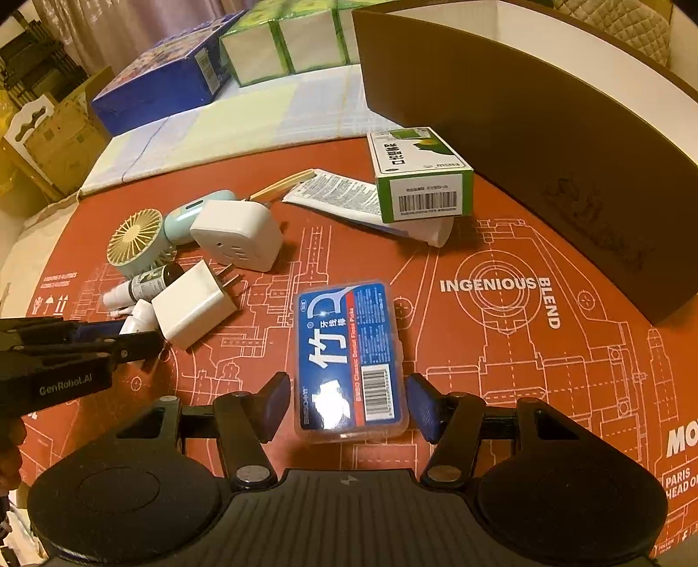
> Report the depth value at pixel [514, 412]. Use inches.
around 3.2 in
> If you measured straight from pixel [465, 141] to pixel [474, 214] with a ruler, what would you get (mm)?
around 64 mm
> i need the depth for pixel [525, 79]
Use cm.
around 14.0 cm
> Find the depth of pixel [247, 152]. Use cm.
around 30.3 cm
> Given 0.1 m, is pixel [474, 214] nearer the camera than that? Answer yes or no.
no
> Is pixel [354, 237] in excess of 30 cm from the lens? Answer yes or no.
no
